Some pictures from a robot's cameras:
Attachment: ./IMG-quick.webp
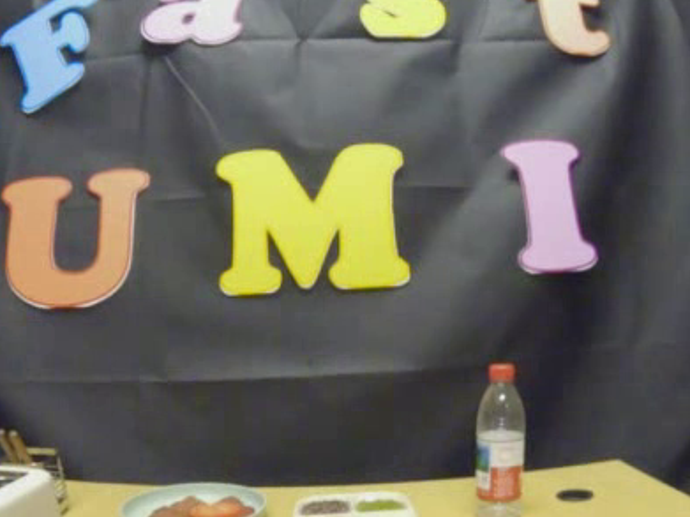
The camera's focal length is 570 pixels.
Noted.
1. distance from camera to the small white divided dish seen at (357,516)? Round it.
I'd say 26 inches.
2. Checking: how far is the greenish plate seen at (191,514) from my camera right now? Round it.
26 inches.
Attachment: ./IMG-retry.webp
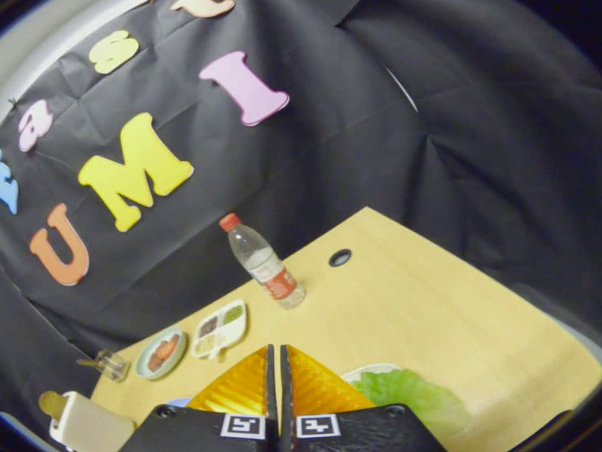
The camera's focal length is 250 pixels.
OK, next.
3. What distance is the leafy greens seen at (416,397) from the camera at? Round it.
7 inches, roughly.
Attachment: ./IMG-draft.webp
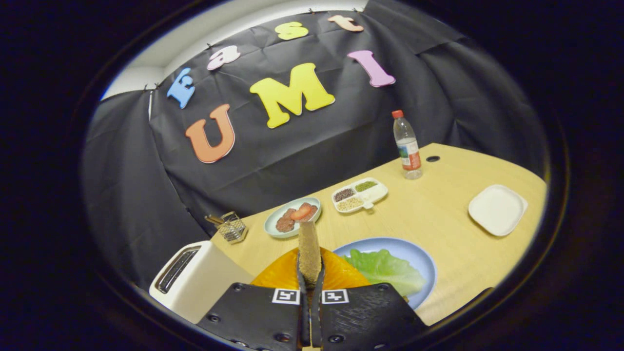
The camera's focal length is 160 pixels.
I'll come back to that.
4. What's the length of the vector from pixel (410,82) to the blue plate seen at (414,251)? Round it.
roughly 38 inches
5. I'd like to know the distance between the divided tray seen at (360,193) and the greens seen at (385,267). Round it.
~12 inches
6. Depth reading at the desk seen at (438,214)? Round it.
It's about 9 inches away.
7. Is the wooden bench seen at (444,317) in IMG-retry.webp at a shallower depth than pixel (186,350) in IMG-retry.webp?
yes
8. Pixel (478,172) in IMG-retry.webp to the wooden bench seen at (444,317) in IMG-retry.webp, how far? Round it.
Just about 24 inches.
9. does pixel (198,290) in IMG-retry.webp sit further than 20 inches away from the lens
yes
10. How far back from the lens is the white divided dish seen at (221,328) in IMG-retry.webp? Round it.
Looks like 19 inches.
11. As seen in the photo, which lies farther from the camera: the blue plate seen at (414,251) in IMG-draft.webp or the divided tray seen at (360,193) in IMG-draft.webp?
the divided tray
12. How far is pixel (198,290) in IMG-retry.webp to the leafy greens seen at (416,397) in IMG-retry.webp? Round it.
It comes to 31 inches.
